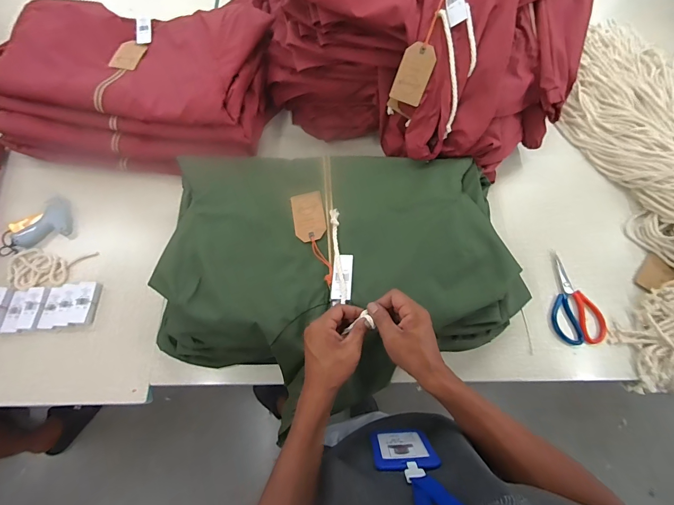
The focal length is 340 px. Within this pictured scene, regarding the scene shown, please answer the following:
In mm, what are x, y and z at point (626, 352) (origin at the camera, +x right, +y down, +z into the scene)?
(565, 195, 670)

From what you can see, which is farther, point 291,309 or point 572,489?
point 291,309

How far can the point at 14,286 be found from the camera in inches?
26.64

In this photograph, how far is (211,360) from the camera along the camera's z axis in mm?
617

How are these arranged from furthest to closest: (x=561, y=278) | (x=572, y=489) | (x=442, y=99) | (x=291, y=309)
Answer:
(x=561, y=278)
(x=442, y=99)
(x=291, y=309)
(x=572, y=489)

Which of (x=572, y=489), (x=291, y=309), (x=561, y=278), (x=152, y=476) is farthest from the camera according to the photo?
(x=152, y=476)

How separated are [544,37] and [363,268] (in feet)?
1.83

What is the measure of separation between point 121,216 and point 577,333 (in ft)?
3.31

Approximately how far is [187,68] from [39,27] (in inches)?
13.39

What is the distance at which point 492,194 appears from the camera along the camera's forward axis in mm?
802

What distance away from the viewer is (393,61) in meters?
0.66

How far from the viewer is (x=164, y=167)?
32.10 inches

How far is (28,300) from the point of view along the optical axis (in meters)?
0.67

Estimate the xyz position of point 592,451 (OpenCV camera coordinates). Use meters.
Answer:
(0.932, 0.727, 1.253)

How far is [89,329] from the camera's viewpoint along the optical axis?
669mm

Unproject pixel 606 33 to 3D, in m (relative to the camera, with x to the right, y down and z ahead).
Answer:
(0.783, -0.635, 0.996)

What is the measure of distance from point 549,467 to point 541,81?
664 mm

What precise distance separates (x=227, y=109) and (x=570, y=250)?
79.0cm

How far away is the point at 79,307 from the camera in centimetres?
66.8

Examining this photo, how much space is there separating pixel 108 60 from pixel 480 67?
77.5cm

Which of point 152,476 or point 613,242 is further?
point 152,476

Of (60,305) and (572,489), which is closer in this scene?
(572,489)

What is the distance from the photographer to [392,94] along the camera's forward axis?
2.153 ft
